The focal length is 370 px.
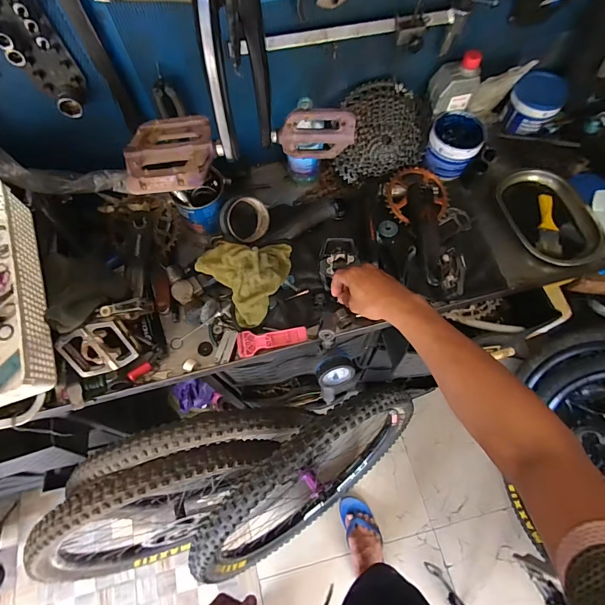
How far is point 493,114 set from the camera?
81.3 centimetres

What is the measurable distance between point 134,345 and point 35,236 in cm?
23.0

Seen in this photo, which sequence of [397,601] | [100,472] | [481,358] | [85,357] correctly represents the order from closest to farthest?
[481,358] < [85,357] < [397,601] < [100,472]

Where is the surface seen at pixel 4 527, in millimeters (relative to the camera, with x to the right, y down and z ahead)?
(-984, 740, 1215)

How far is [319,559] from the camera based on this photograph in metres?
1.18

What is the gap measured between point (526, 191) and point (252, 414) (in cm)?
72.9

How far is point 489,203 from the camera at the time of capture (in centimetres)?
73.9

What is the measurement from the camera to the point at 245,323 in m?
0.63

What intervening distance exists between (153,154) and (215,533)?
69.3 cm

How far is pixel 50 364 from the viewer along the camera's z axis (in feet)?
1.69

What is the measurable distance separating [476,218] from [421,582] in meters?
1.10

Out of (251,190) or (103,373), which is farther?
(251,190)

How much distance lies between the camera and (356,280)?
0.55 m

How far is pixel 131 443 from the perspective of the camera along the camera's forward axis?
0.74 m

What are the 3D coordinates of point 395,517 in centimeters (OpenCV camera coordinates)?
(30.4, 70.3, 123.1)

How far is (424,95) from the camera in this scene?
72.7 cm

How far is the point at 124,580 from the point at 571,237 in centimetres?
155.1

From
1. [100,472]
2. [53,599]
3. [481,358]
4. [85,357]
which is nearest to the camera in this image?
[481,358]

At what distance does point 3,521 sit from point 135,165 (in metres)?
1.45

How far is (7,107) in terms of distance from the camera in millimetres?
539

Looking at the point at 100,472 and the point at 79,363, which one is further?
the point at 100,472

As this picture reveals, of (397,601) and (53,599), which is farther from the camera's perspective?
(53,599)

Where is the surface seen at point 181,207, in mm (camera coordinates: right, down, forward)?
(-219, -173, 663)
